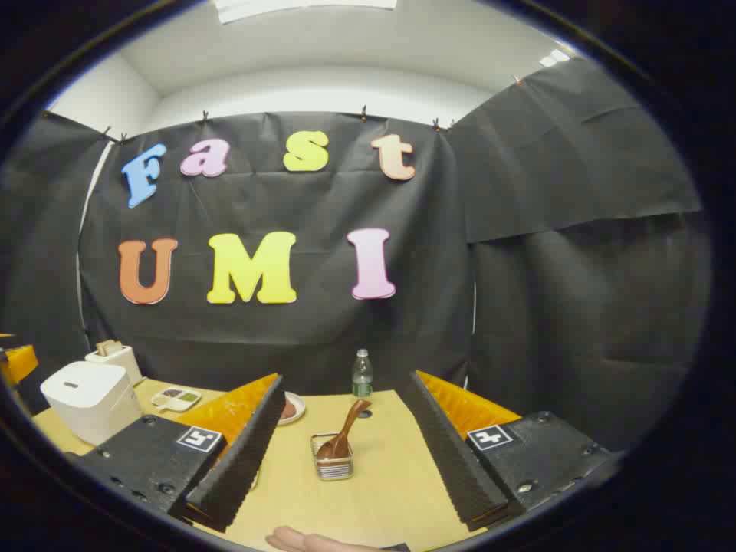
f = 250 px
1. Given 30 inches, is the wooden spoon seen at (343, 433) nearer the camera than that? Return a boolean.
True
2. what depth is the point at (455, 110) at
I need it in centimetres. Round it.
Its depth is about 112 centimetres.
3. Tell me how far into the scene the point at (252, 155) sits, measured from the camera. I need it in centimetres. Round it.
Its depth is about 86 centimetres.
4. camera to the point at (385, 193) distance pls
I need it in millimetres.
I'd estimate 1009 millimetres.
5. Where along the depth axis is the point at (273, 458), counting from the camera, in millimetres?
It's roughly 380 millimetres from the lens.
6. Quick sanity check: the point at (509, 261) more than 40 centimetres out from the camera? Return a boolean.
True
